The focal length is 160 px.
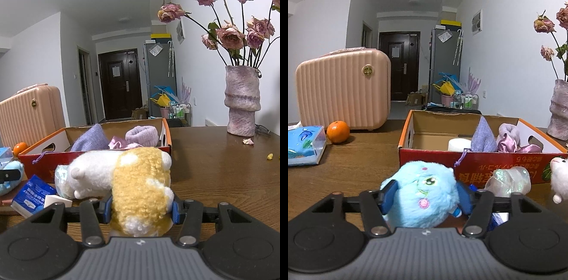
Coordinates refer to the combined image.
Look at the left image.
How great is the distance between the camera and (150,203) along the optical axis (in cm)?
10.1

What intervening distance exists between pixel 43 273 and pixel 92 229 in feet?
0.108

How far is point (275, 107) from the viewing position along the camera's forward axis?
478 mm

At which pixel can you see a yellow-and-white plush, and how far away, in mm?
(139,189), 109 mm

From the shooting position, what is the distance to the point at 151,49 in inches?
104.74

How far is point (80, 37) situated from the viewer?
308.4 cm

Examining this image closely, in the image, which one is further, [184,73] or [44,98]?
[184,73]

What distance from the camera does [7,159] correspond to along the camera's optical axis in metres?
0.414

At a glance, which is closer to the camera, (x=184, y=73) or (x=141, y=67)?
(x=184, y=73)

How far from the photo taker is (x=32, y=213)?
0.587 ft

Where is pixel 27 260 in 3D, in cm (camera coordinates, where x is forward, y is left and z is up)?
(3.2, 3.9, -4.0)

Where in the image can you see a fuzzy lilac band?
(141, 135)

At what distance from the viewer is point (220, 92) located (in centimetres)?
105.5

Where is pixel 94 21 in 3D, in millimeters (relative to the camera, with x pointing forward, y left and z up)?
(2923, 1066, 2833)

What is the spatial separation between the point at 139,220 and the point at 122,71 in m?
4.866

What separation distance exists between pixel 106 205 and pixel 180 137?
1.433 ft

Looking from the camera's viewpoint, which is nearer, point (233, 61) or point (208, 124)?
point (233, 61)

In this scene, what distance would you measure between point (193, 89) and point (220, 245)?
1.963 metres

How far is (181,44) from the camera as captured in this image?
6.525ft
